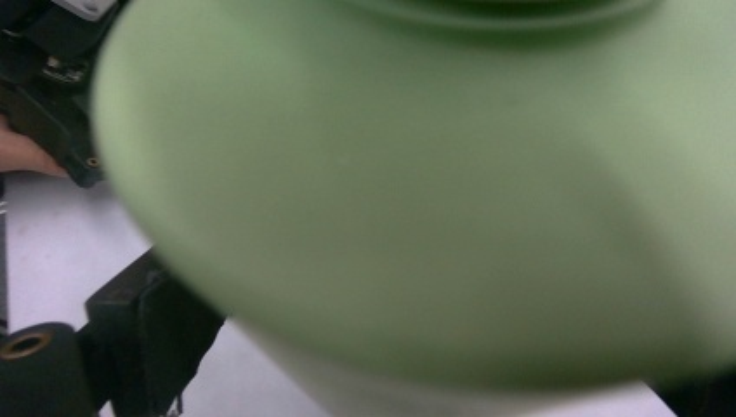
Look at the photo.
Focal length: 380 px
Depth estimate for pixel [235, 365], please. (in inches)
7.6

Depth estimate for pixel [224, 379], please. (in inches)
7.5

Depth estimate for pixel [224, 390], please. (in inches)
7.4

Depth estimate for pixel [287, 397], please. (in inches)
7.3

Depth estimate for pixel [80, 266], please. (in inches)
9.0

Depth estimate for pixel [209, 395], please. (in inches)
7.3

